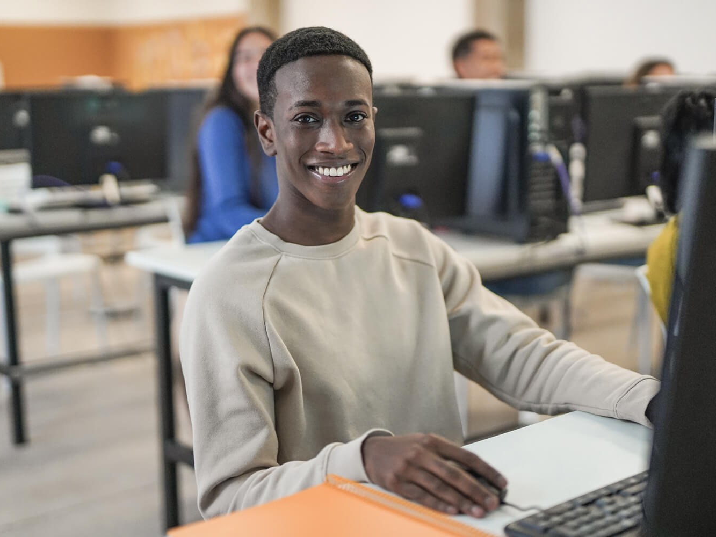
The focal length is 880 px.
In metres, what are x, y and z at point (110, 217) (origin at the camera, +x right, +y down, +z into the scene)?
(-0.98, -0.20, 3.48)

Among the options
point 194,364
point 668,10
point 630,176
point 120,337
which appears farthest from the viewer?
point 668,10

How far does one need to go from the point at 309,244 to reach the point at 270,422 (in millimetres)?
264

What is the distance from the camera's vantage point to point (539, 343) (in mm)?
1303

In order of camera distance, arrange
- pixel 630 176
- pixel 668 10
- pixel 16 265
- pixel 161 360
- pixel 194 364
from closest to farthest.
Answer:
pixel 194 364
pixel 161 360
pixel 630 176
pixel 16 265
pixel 668 10

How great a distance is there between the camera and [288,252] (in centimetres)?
117

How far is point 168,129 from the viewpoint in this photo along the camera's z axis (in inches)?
151

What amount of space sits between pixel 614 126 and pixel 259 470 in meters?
2.18

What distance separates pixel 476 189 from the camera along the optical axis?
2693 mm

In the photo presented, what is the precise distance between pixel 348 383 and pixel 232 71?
1.83m

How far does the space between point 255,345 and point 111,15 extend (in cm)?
1131

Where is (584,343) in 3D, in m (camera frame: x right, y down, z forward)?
(1.06, 0.35, 4.09)

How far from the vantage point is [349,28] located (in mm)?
8519

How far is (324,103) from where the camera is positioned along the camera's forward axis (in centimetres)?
114

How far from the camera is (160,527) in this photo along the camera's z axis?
2480mm

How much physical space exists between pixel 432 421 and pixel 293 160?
427 millimetres

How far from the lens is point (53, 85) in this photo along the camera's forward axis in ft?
36.4

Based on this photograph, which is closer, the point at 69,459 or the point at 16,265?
the point at 69,459

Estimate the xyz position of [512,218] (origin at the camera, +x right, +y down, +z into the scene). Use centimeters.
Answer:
(47, -15, 264)

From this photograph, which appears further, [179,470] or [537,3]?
[537,3]

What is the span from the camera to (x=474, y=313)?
134cm

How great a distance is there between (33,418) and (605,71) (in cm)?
481

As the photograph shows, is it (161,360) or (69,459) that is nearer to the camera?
(161,360)
